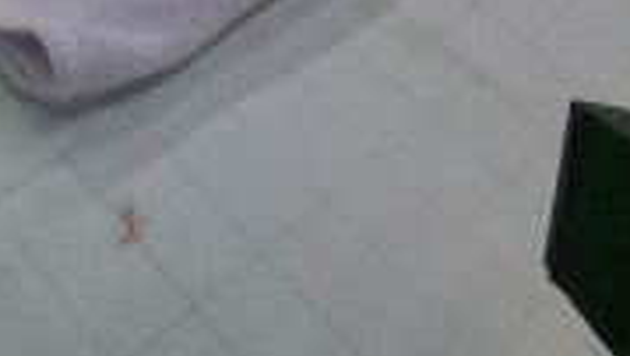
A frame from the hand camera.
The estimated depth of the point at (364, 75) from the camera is 20.1 cm.
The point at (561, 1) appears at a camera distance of 22.8 cm.
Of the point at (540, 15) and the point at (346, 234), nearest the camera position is the point at (346, 234).
